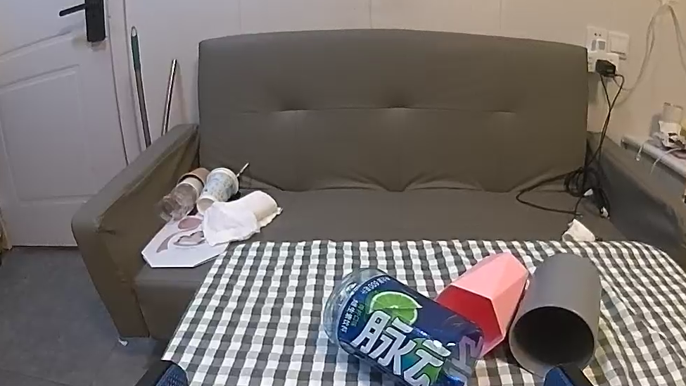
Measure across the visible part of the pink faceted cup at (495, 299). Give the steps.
True span ≈ 5.6 cm
Endpoints: (468, 268), (512, 319)
Apparent span = √((512 − 468)² + (319 − 268)²) = 67 px
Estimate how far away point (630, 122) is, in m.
1.273
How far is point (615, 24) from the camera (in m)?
1.121
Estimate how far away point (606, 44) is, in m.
1.154
